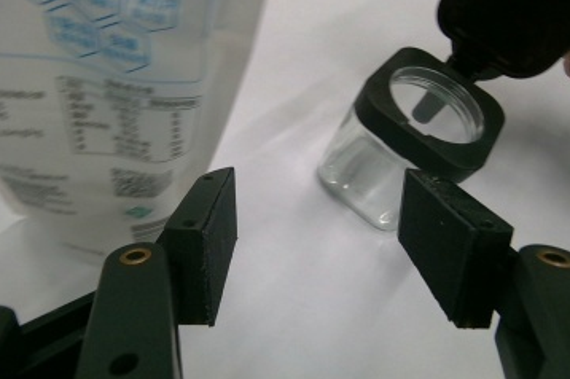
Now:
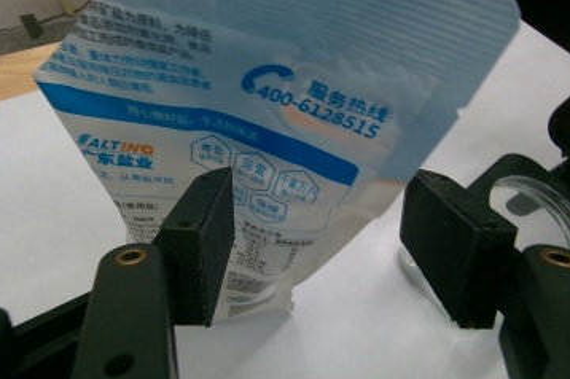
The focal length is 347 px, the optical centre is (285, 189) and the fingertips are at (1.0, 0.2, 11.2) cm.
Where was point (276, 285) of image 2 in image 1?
[176, 183]
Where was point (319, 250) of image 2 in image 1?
[209, 114]
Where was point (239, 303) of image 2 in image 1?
[140, 220]
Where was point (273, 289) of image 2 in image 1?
[173, 189]
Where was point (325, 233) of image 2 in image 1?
[207, 83]
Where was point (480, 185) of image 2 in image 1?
[380, 75]
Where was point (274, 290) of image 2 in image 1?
[176, 191]
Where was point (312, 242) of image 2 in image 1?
[196, 101]
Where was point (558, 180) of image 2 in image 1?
[450, 68]
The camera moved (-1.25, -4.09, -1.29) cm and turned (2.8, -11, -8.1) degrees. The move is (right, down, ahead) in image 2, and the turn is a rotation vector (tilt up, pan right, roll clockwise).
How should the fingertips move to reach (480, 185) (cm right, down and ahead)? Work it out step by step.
Same point in image 1: (380, 75)
Lens distortion: small
Corrected for the turn = (380, 75) rotated by (-2.8, 11, 8.1) degrees = (470, 106)
Parallax in y = 106 - 185 = -79 px
Pixels from centre = 106 - 189 = -83 px
Depth = (focal length · move down - pixels from centre · move ahead) / parallax = (347 · (-4.09) - (-83) · (-1.29)) / (-79) = (-1419.23 - 107.07) / (-79) = -1526.3 / (-79) = 19.3 cm
Right of the camera = (x - centre x) · depth / focal length = (480 - 285) · 19.3 / 347 = 10.8 cm
Down from the camera = (y - centre y) · depth / focal length = (185 - 189) · 19.3 / 347 = -0.2 cm
Offset = (right, down, depth) - fingertips = (10.8, -0.2, 19.3) - (1.0, 0.2, 11.2) = (9.8, -0.4, 8.1) cm
If I closed now, would that point be between the fingertips? no
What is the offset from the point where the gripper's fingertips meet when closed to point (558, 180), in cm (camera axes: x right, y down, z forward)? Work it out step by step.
Same point in image 1: (450, 68)
Lens distortion: small
Corrected for the turn = (450, 68) rotated by (-2.8, 11, 8.1) degrees = (554, 105)
Parallax in y = 105 - 180 = -75 px
Pixels from centre = 105 - 189 = -84 px
Depth = (focal length · move down - pixels from centre · move ahead) / parallax = (347 · (-4.09) - (-84) · (-1.29)) / (-75) = (-1419.23 - 108.36) / (-75) = -1527.59 / (-75) = 20.4 cm
Right of the camera ≈ 16.2 cm
Down from the camera ≈ -0.5 cm
Offset = (right, down, depth) - fingertips = (16.2, -0.5, 20.4) - (1.0, 0.2, 11.2) = (15.2, -0.7, 9.2) cm
If I closed now, would that point be between the fingertips? no
